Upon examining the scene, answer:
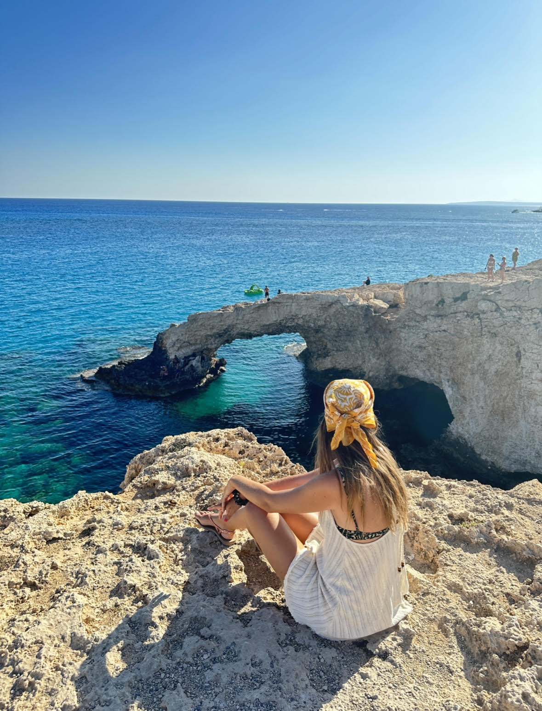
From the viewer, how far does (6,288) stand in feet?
163

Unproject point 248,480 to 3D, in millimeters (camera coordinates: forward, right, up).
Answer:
(4539, -227, -1285)

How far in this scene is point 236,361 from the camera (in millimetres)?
31891

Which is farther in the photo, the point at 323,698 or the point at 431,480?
the point at 431,480

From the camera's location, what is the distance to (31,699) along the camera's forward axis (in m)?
3.76

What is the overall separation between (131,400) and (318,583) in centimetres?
2261

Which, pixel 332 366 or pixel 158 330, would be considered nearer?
pixel 332 366

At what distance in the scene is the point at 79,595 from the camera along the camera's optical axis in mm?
4844

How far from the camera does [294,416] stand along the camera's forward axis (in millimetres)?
23203

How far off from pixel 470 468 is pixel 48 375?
945 inches

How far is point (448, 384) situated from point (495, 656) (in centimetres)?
1650

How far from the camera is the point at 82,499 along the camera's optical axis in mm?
7234

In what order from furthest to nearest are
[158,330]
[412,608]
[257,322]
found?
[158,330]
[257,322]
[412,608]

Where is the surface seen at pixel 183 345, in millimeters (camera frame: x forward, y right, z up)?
(25922, -5135, 581)

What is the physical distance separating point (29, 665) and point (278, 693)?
2.30 meters

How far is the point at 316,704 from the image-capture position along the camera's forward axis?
3592 mm

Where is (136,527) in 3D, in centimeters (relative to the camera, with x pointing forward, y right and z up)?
(616, -188, -240)

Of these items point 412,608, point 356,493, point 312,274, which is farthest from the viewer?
point 312,274

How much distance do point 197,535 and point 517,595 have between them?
3819 mm

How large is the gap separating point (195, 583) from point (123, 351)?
93.5 feet

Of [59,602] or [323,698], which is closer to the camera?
[323,698]

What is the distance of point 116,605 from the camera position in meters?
4.76

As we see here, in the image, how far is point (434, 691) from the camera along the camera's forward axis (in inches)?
148
